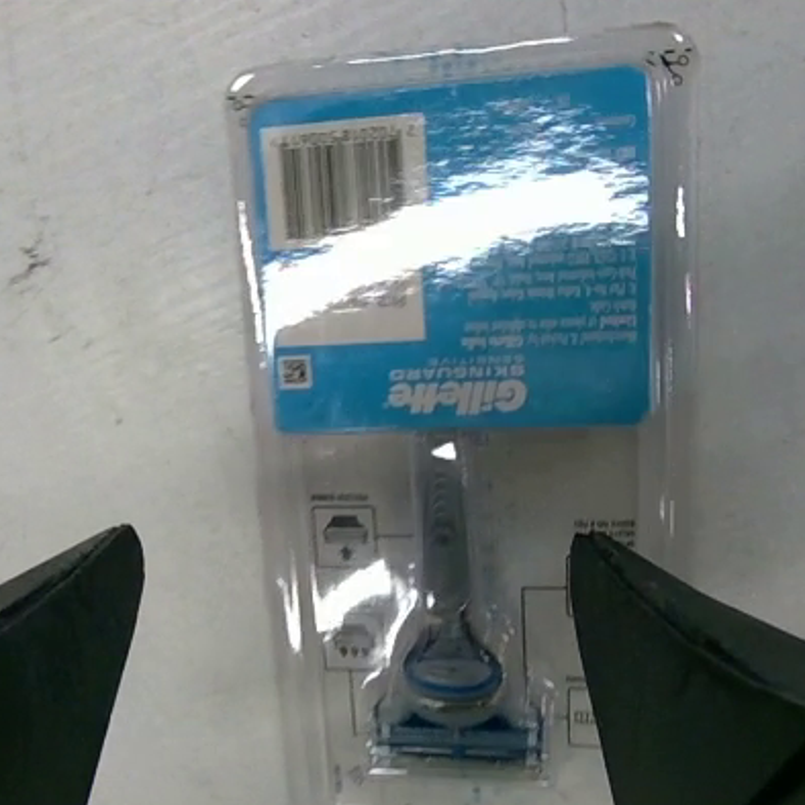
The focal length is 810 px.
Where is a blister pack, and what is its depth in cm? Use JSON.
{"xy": [464, 217], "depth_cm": 16.0}
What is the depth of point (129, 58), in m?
0.187
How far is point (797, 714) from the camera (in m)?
0.069
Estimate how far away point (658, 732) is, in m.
0.103
